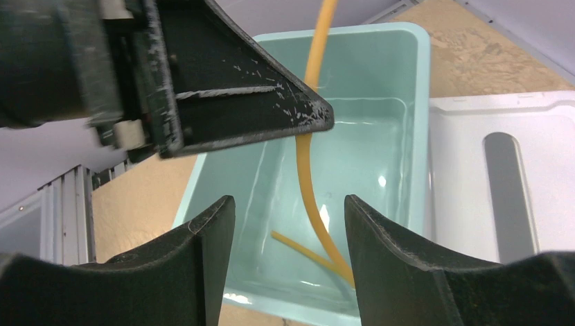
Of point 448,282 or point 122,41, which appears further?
point 122,41

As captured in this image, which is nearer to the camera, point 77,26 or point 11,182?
point 77,26

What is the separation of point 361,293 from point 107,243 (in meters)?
0.490

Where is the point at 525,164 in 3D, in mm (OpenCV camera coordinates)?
(268, 2, 330)

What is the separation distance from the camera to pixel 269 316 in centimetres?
35.6

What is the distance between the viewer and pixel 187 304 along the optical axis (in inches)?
3.22

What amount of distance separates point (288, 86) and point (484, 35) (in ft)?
1.450

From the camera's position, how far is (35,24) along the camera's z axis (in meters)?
0.103

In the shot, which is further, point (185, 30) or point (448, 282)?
point (185, 30)

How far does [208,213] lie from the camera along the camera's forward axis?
11.6 cm

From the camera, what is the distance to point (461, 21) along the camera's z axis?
0.464 m

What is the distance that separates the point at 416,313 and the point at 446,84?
43.2 centimetres

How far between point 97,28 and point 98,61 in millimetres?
11

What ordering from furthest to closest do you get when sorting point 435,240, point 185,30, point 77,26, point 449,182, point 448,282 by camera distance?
point 449,182 → point 435,240 → point 185,30 → point 77,26 → point 448,282

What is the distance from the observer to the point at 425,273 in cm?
5.8

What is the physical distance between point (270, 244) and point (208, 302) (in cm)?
29.4

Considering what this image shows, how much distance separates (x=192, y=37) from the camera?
12.7cm

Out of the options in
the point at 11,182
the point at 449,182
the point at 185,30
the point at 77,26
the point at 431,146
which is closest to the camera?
the point at 77,26

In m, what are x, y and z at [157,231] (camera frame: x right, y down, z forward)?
(-0.199, 0.105, 0.459)

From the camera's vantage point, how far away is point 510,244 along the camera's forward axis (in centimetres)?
30.0

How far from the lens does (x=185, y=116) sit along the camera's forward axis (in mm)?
126

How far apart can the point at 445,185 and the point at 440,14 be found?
12.07 inches

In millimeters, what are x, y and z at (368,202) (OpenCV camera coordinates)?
(102, 49, 375)
